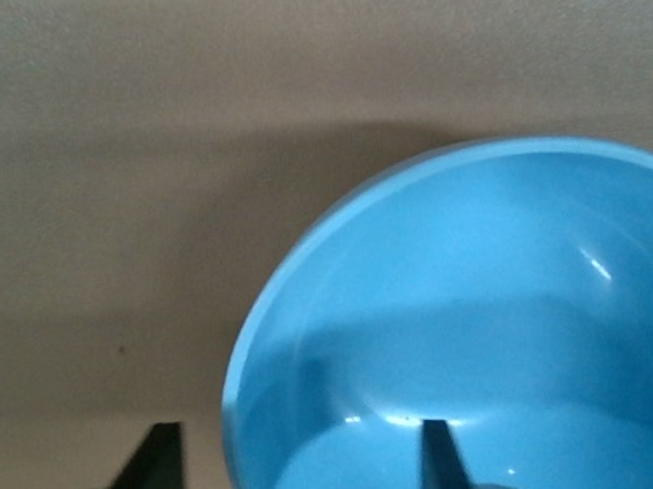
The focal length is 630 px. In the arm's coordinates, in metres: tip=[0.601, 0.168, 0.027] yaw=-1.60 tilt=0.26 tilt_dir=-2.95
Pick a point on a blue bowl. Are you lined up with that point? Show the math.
Blue bowl: at (546, 304)
Spot straight below the gripper: (301, 406)
Offset right in the picture ~ 0.075 m
Offset up in the picture ~ 0.023 m
Picture right, in the arm's axes = (cos(yaw), sin(yaw)) = (cos(-1.60), sin(-1.60)) = (-0.029, -1.000)
Picture up, in the arm's axes = (-sin(yaw), cos(yaw)) = (1.000, -0.029)
Move = offset right * picture right + offset up * picture up = 0.075 * (-0.029, -1.000) + 0.023 * (1.000, -0.029) = (0.021, -0.076) m
New position = tip + move = (0.601, 0.168) + (0.021, -0.076) = (0.622, 0.092) m
Distance to move = sqrt(0.021**2 + (-0.076)**2) = 0.079 m
Lined up (within 0.02 m)? 0.079 >= 0.02, so no
